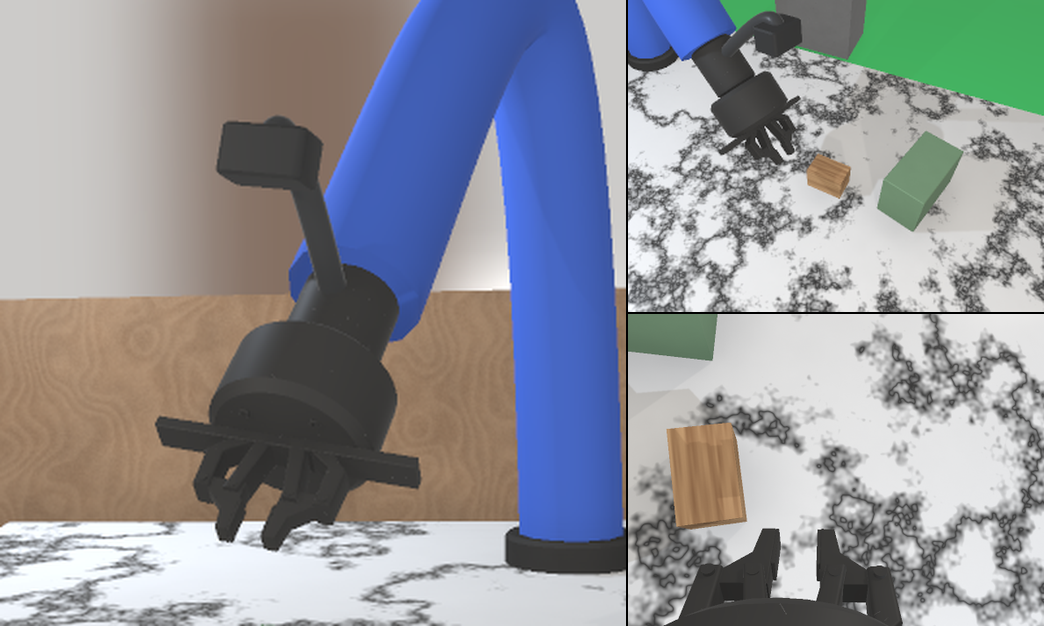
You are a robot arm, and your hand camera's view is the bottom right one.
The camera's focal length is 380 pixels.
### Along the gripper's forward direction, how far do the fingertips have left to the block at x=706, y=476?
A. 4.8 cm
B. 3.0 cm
A.

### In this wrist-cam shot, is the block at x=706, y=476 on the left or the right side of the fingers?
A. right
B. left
B.

